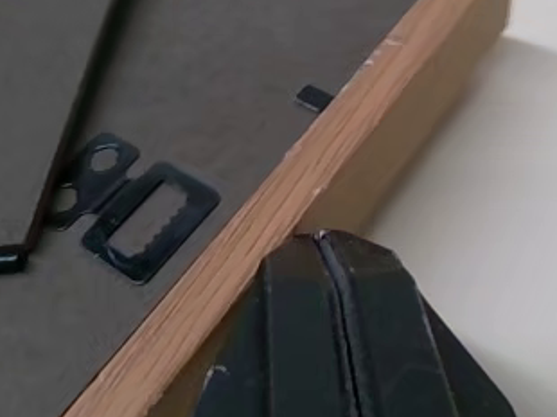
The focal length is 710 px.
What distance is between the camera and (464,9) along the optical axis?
0.127 metres

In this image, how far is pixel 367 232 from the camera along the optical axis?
4.95 inches

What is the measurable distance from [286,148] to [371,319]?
5.1cm

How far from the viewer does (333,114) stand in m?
0.116

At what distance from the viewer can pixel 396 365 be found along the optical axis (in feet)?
0.217

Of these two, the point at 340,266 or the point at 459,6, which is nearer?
the point at 340,266

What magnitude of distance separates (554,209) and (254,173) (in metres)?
0.053

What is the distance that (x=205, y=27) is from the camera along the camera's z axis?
0.444ft

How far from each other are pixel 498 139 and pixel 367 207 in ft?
0.111

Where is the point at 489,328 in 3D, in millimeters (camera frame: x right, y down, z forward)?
(33, 19, 114)

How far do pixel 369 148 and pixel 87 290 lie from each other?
4.9cm

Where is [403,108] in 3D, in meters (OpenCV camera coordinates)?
(0.021, -0.017, 0.121)

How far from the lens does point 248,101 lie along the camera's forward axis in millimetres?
123

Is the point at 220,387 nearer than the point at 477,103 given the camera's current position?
Yes

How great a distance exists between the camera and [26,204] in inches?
4.51

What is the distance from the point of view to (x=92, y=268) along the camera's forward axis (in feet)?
0.349

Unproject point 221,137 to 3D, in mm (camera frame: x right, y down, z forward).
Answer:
(-10, -12, 119)

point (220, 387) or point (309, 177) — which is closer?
point (220, 387)

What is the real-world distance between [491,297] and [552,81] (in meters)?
0.052

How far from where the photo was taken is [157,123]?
124mm

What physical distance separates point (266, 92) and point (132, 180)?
0.092 ft
